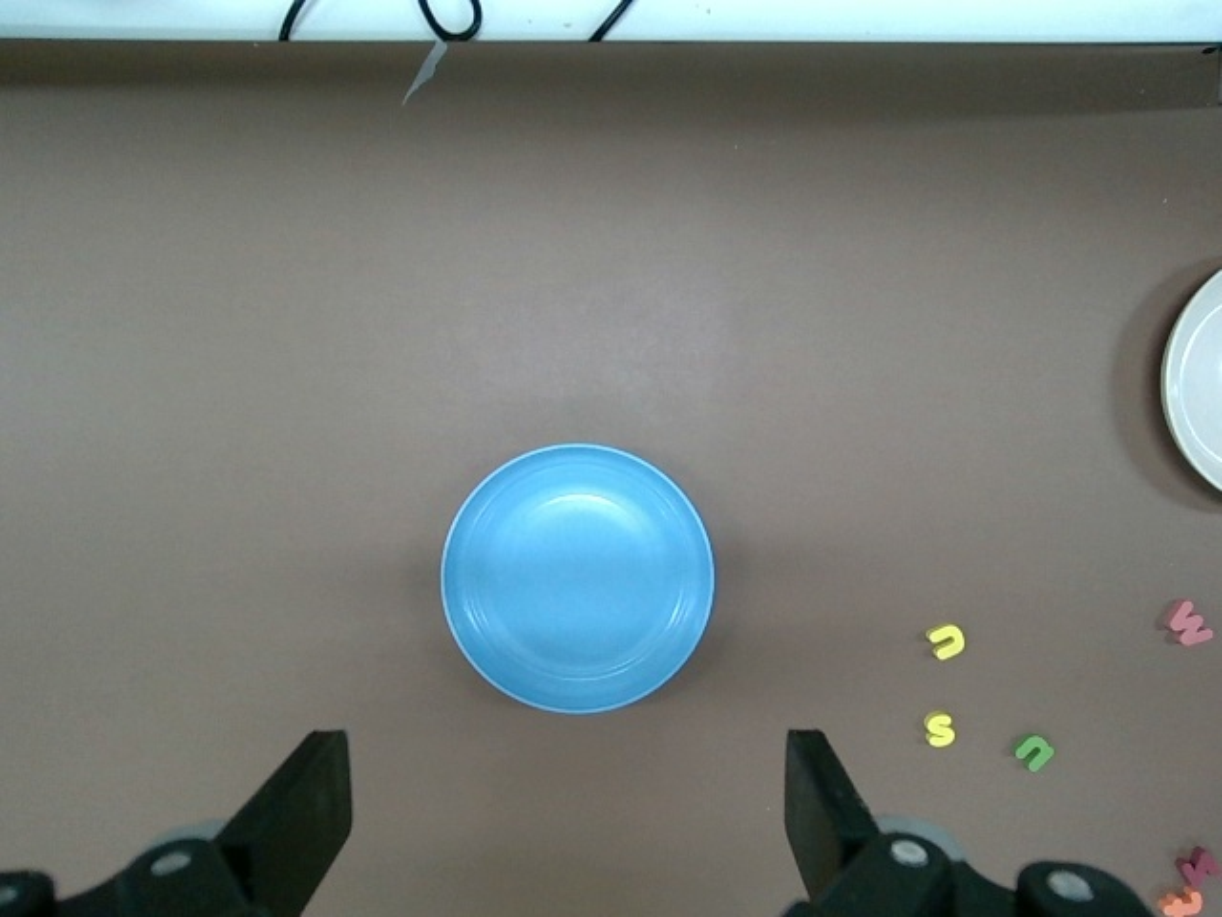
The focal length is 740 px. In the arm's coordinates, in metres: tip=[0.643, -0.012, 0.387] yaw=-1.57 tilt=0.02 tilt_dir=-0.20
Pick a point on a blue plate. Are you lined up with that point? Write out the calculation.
Blue plate: pixel (579, 579)
Going straight down, the gripper lands at: (602, 513)
Gap right in the picture ≈ -0.017 m
Gap up in the picture ≈ -0.050 m
Picture right, in the arm's axes = (cos(yaw), sin(yaw)) = (cos(-1.57), sin(-1.57)) = (0.001, -1.000)
Picture up, in the arm's axes = (-sin(yaw), cos(yaw)) = (1.000, 0.001)
Move = gap right × picture right + gap up × picture up = -0.017 × (0.001, -1.000) + (-0.050) × (1.000, 0.001) = (-0.050, 0.017) m
Goal = tip + move = (0.643, -0.012) + (-0.050, 0.017) = (0.593, 0.005) m
Length of the move = √((-0.050)² + 0.017²) = 0.053 m
Lined up (within 0.02 m)? 0.053 ≥ 0.02, so no
